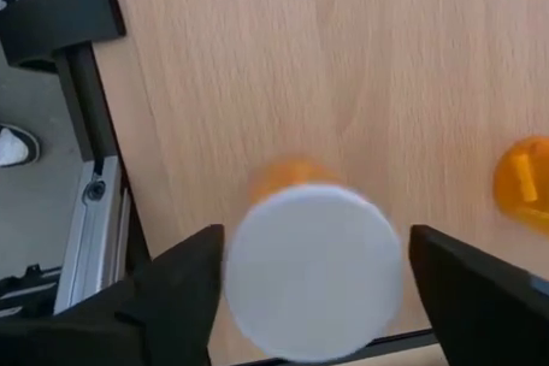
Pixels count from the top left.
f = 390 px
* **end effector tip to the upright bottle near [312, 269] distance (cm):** 2
